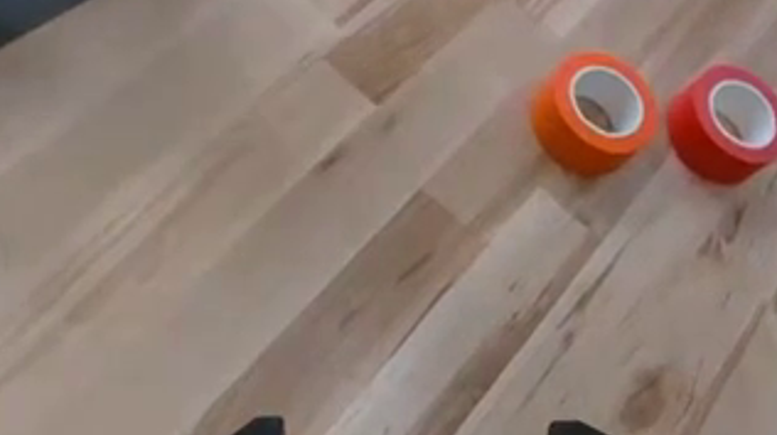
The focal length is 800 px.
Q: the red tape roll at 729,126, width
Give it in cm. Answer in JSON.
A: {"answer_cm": 7}
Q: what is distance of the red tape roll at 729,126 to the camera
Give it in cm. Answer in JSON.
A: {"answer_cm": 45}
